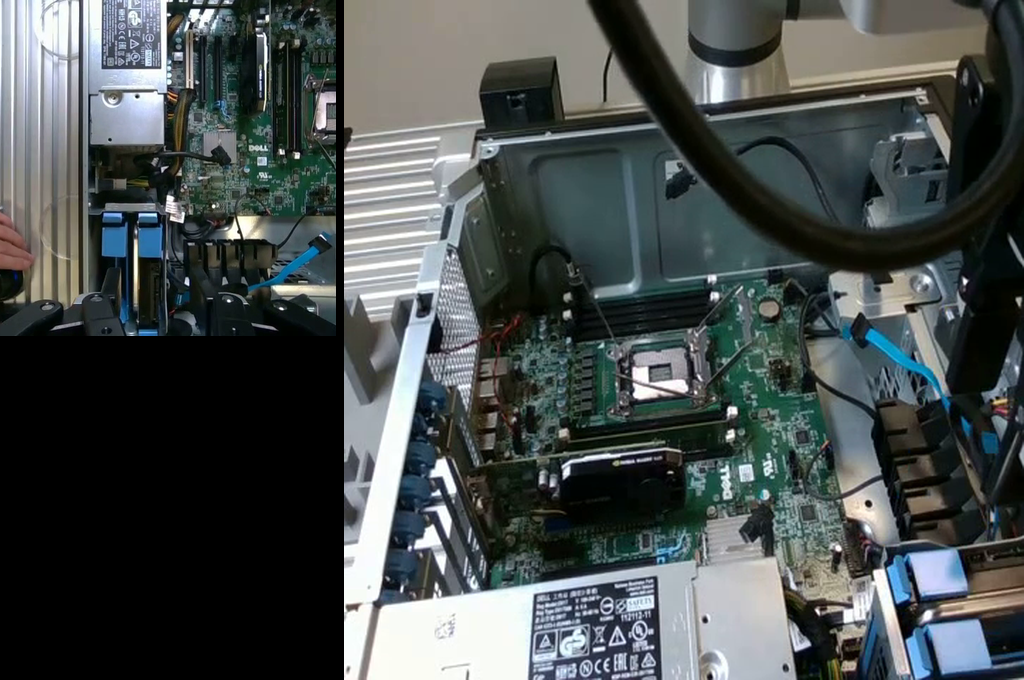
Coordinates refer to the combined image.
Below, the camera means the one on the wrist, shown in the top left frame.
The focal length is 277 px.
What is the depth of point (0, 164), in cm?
41.4
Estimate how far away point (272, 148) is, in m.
0.379
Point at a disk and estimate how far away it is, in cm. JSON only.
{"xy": [148, 275], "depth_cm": 25.0}
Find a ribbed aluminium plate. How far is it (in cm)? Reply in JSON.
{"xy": [10, 105], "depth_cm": 40.9}
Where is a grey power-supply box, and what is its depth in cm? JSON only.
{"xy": [125, 42], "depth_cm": 23.3}
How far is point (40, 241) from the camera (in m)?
0.408
